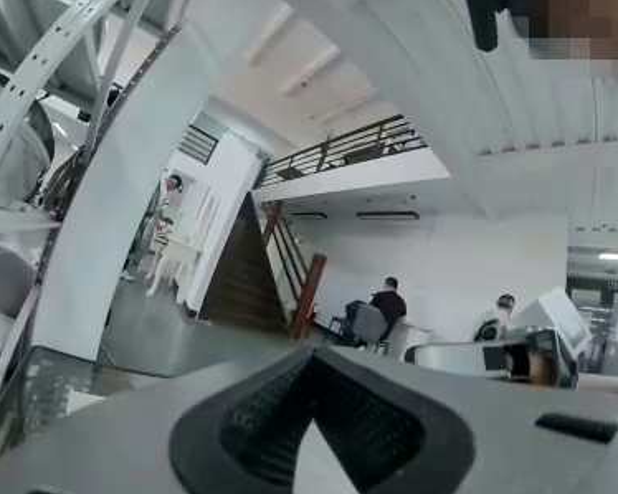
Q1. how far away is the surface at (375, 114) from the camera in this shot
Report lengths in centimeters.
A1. 495.2cm.

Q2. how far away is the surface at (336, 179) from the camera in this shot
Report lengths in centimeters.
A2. 371.3cm.

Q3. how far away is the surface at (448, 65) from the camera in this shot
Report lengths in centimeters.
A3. 128.1cm.

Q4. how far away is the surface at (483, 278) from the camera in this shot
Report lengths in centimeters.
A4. 273.7cm.

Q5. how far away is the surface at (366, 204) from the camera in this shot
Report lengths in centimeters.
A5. 417.0cm.

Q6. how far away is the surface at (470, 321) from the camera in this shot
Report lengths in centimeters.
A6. 271.1cm.

